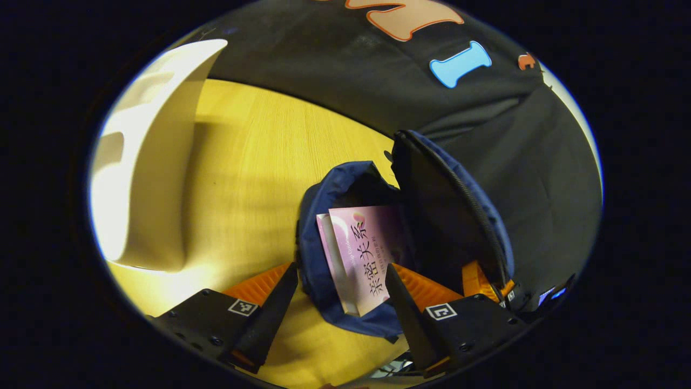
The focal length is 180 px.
Operator: What distance separates point (319, 162) from the camera? Give it in mm. Roughly is fine.
Robot: About 357mm.
Operator: Depth order question: does point (225, 162) come after point (469, 301) going away from the camera? (yes/no)
Robot: Yes.
Operator: Estimate the true distance between point (359, 297) and point (319, 162). Give it in mm. Roughly is fine.
Robot: About 296mm.
Operator: What is the Euclidean distance between point (309, 139) and point (348, 281)? Give it in mm. Roughly is fine.
Robot: About 336mm.
Operator: Which is the more faraway one, point (359, 297) or point (309, 139)?
Robot: Point (309, 139).
Operator: Distance of point (348, 281) from camera < 100mm? (yes/no)
Robot: No.
